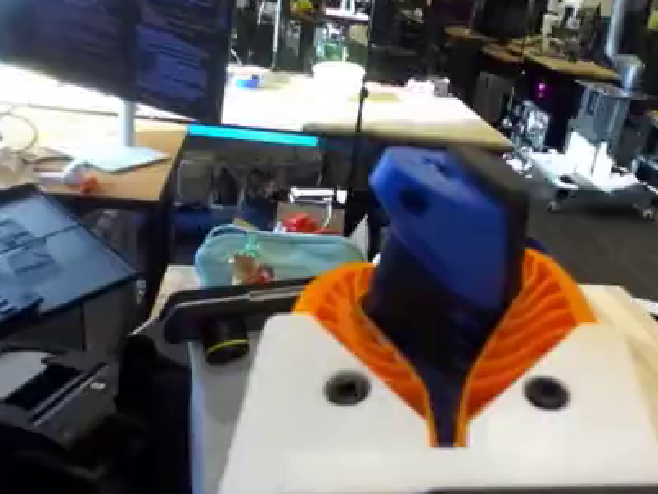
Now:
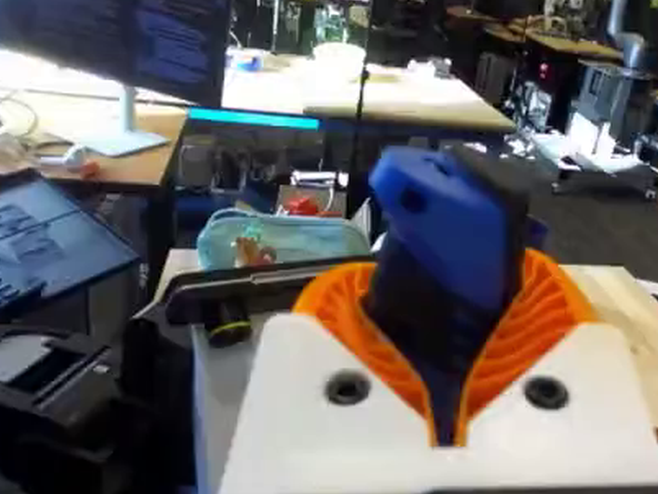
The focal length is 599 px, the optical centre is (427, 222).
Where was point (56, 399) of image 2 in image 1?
[51, 416]
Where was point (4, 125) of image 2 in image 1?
[3, 139]
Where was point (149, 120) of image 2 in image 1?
[149, 136]
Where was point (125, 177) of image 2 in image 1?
[123, 192]
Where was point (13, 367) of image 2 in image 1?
[9, 383]
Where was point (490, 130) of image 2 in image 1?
[488, 148]
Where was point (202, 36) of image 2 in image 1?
[202, 53]
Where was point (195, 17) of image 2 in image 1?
[196, 34]
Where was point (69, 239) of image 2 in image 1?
[66, 255]
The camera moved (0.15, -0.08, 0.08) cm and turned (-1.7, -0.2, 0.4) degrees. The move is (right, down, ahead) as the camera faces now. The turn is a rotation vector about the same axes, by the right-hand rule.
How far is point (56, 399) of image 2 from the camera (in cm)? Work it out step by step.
Same point in image 1: (51, 416)
Lens distortion: small
Corrected for the turn = (51, 416) rotated by (1.7, 0.2, -0.4) degrees = (59, 399)
Disparity in x = 59 - 56 = 3 px, too small to triangulate
Estimated depth ≈ 33.2 cm
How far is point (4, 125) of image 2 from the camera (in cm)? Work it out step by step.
Same point in image 1: (3, 139)
Lens distortion: small
Corrected for the turn = (3, 139) rotated by (1.7, 0.2, -0.4) degrees = (4, 124)
Disparity in y = 124 - 125 = -1 px, too small to triangulate
Estimated depth ≈ 160.1 cm
